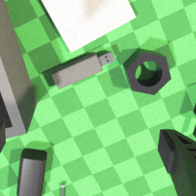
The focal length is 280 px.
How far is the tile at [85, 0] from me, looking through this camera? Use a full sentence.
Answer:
The image puts the tile at [85, 0] at a depth of 8.2 in.
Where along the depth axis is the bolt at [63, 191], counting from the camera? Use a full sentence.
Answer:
The bolt at [63, 191] appears at a camera distance of 10.6 in.
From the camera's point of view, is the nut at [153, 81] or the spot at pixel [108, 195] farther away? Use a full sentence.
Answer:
From the camera's viewpoint, the farther of the spot at pixel [108, 195] and the nut at [153, 81] is the spot at pixel [108, 195].
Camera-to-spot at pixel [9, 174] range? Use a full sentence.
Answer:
In this image, the depth of the spot at pixel [9, 174] is roughly 10.4 in.
